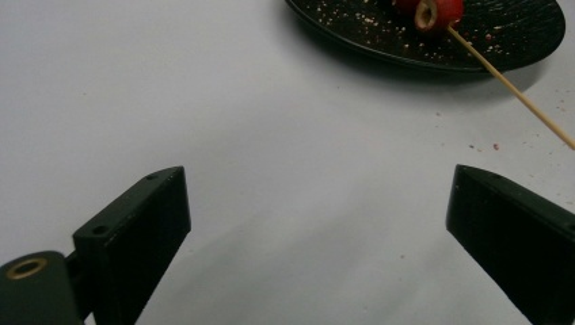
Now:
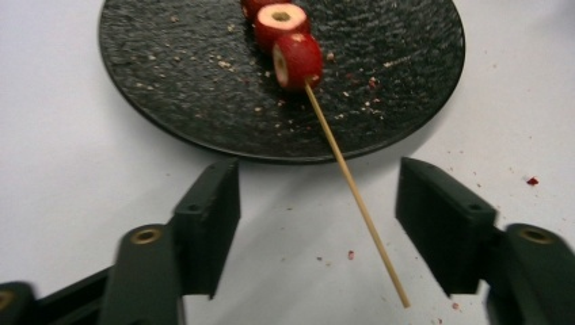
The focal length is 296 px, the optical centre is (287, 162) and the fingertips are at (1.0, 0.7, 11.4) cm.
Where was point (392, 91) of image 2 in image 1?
[508, 41]
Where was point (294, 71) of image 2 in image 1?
[443, 13]
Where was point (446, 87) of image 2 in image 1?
[556, 36]
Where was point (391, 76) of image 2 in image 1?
[502, 34]
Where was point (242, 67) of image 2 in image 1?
[381, 23]
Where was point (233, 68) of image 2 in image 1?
[376, 23]
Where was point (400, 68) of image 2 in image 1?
[508, 29]
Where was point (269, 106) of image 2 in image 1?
[412, 45]
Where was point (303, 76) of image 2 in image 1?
[449, 18]
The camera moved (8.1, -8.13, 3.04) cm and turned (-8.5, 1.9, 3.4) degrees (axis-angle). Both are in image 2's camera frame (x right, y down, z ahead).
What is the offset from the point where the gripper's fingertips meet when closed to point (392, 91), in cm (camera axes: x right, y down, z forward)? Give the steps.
Match in image 1: (508, 41)
Lens distortion: small
Corrected for the turn = (508, 41) rotated by (8.5, -1.9, -3.4) degrees = (500, -24)
Parallax in y = -24 - 91 = -115 px
Pixels from centre = -24 - 162 = -186 px
Depth = (focal length * move down - pixels from centre * move ahead) / parallax = (296 * (-8.13) - (-186) * 3.04) / (-115) = (-2406.48 - (-565.44)) / (-115) = -1841.04 / (-115) = 16.0 cm
Right of the camera = (x - centre x) * depth / focal length = (392 - 287) * 16.0 / 296 = 5.7 cm
Down from the camera = (y - centre y) * depth / focal length = (91 - 162) * 16.0 / 296 = -3.8 cm
Offset = (right, down, depth) - fingertips = (5.7, -3.8, 16.0) - (1.0, 0.7, 11.4) = (4.7, -4.5, 4.6) cm
Would the fingertips close on that exact spot? no
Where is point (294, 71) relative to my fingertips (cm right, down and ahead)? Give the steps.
Match in image 1: (443, 13)
Lens distortion: small
Corrected for the turn = (443, 13) rotated by (8.5, -1.9, -3.4) degrees = (434, -53)
Parallax in x = 434 - 294 = 140 px
Pixels from centre = 434 - 287 = 147 px
Depth = (focal length * move right - pixels from centre * move ahead) / parallax = (296 * 8.1 - 147 * 3.04) / 140 = (2397.6 - 446.88) / 140 = 1950.72 / 140 = 13.9 cm
Right of the camera = (x - centre x) * depth / focal length = (294 - 287) * 13.9 / 296 = 0.3 cm
Down from the camera = (y - centre y) * depth / focal length = (71 - 162) * 13.9 / 296 = -4.3 cm
Offset = (right, down, depth) - fingertips = (0.3, -4.3, 13.9) - (1.0, 0.7, 11.4) = (-0.7, -5.0, 2.5) cm
Would the fingertips close on that exact spot? no
